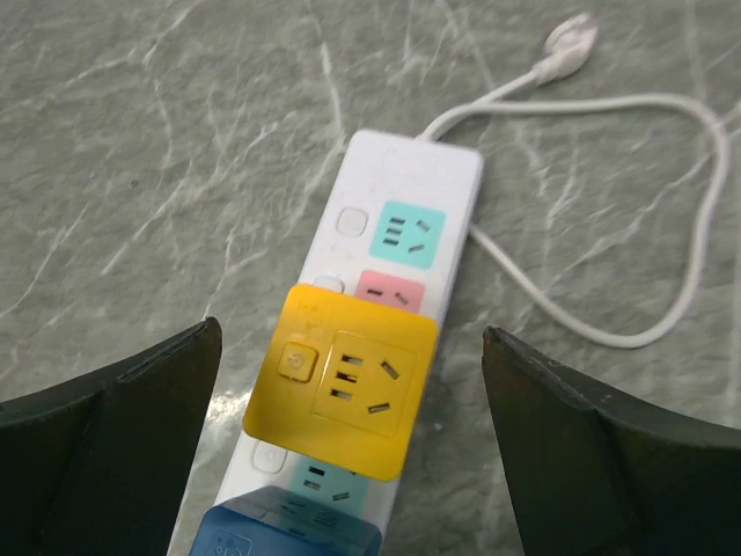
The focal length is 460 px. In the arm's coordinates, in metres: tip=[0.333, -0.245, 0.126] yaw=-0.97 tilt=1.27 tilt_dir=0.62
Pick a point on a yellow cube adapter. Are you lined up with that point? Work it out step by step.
Yellow cube adapter: at (340, 382)
Going straight down, the gripper lands at: (354, 347)
Error right in the image ≈ -0.005 m
Error up in the image ≈ -0.012 m
Image right, in the arm's axes = (cos(yaw), sin(yaw)) = (cos(-0.97), sin(-0.97)) = (0.565, -0.825)
Image up, in the arm's axes = (-sin(yaw), cos(yaw)) = (0.825, 0.565)
Move = error right × image right + error up × image up = -0.005 × (0.565, -0.825) + (-0.012) × (0.825, 0.565) = (-0.013, -0.003) m
New position = tip + move = (0.333, -0.245) + (-0.013, -0.003) = (0.320, -0.248) m
Length of the move = √((-0.013)² + (-0.003)²) = 0.013 m
Lined up (within 0.02 m)? 0.013 < 0.02, so yes
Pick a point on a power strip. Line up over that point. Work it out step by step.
Power strip: at (387, 246)
Going straight down, the gripper lands at: (354, 347)
Error right in the image ≈ 0.011 m
Error up in the image ≈ 0.069 m
Image right, in the arm's axes = (cos(yaw), sin(yaw)) = (cos(-0.97), sin(-0.97)) = (0.565, -0.825)
Image up, in the arm's axes = (-sin(yaw), cos(yaw)) = (0.825, 0.565)
Move = error right × image right + error up × image up = 0.011 × (0.565, -0.825) + 0.069 × (0.825, 0.565) = (0.063, 0.030) m
New position = tip + move = (0.333, -0.245) + (0.063, 0.030) = (0.396, -0.215) m
Length of the move = √(0.063² + 0.030²) = 0.070 m
Lined up before moving (within 0.02 m)? 0.070 ≥ 0.02, so no
